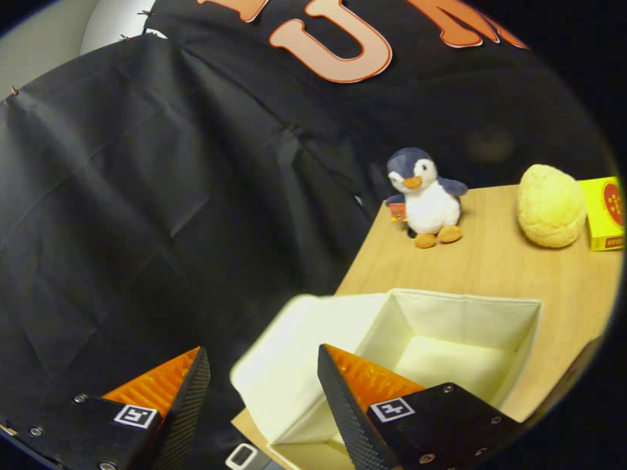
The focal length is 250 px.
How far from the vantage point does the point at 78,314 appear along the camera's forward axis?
1.242ft

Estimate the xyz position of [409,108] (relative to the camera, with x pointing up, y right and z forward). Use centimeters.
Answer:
(40.1, 28.9, 58.6)

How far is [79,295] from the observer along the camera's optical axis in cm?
39.1

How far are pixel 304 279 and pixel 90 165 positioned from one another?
87.1cm

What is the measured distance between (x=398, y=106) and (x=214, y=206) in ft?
2.097

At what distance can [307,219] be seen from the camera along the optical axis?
3.003 ft

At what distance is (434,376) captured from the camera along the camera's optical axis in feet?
0.878

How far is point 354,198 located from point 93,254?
92.8cm

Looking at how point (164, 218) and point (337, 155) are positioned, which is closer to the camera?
point (164, 218)

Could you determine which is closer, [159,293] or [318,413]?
[318,413]

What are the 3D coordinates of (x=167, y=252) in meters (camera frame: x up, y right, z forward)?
(-0.052, -0.382, 0.580)

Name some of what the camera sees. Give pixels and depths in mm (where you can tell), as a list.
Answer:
- yellow carton [604,213]
- cream fabric storage box [299,344]
- light wooden table [483,268]
- small plush penguin [426,197]: 477 mm

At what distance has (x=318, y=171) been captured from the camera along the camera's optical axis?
915mm

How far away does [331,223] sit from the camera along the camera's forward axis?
3.239 ft

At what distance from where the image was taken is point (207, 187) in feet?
2.240

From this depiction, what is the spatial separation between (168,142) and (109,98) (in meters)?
0.318

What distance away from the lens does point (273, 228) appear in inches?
34.29

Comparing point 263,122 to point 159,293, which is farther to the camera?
point 263,122
